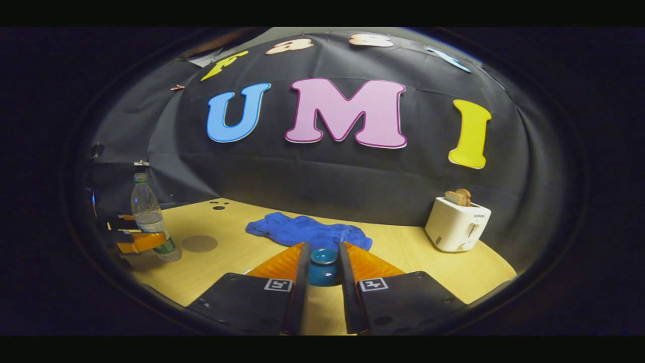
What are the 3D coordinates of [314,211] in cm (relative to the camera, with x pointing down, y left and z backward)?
(11.2, 3.6, -60.7)

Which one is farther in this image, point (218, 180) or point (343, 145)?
point (218, 180)

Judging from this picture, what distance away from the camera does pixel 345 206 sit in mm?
568

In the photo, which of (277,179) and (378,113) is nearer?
(378,113)

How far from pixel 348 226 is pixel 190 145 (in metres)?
0.91

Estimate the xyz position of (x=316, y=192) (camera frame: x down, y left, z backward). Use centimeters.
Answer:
(2.9, 2.6, -57.4)

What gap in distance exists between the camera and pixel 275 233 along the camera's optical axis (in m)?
0.40

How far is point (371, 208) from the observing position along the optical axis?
0.55m

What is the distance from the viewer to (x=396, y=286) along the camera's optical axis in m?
0.06

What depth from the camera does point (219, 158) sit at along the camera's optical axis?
0.61m

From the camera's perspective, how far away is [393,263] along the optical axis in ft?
1.00

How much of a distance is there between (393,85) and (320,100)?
0.26 m

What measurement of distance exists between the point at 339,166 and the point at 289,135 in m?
0.21

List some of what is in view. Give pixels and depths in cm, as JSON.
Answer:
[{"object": "round brown coaster", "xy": [199, 243], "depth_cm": 29.6}, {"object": "small teal teacup lid", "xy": [323, 258], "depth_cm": 12.2}, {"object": "crumpled blue cloth", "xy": [310, 231], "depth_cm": 44.7}, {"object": "white toaster", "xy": [457, 224], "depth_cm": 28.6}]

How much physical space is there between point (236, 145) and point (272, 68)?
42.1 centimetres

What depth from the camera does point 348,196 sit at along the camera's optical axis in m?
0.55

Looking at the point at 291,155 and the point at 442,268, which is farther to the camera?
the point at 291,155

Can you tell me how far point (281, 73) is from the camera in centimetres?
48.4
